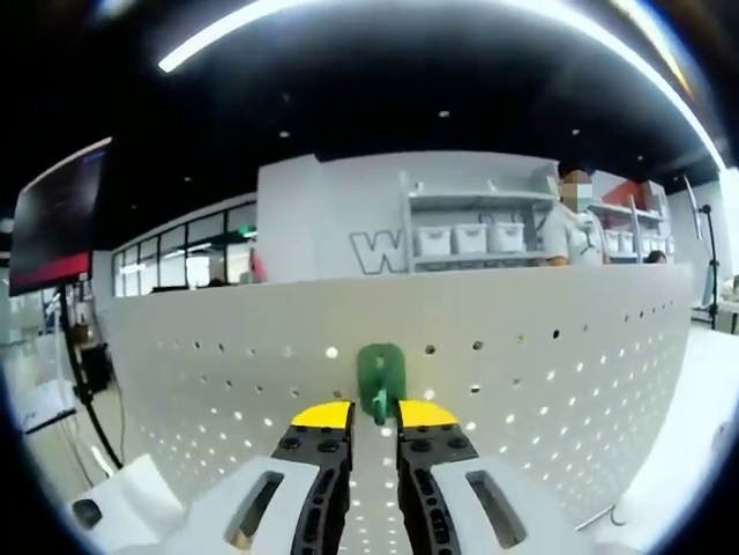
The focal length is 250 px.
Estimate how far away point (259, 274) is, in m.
2.47
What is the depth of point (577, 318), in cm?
11.0
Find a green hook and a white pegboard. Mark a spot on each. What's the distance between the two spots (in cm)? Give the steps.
Green hook: at (379, 378), depth ≈ 11.7 cm
White pegboard: at (554, 380), depth ≈ 11.3 cm
Offset across the image ≈ 11.0 cm
Depth offset = 11.7 − 11.3 = 0.4 cm
Straight-line distance = √(offset across the image² + depth offset²) = √(11.0² + 0.4²) = 11.0 cm
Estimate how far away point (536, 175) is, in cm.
221.4
